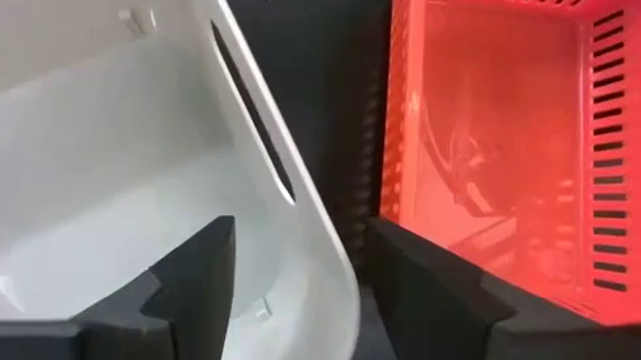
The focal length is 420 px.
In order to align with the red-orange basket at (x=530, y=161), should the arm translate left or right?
Right, no doubt.
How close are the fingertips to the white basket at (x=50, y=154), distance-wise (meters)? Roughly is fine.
Close to 0.12 m.
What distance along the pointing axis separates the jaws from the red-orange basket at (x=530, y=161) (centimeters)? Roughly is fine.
Approximately 8 cm.
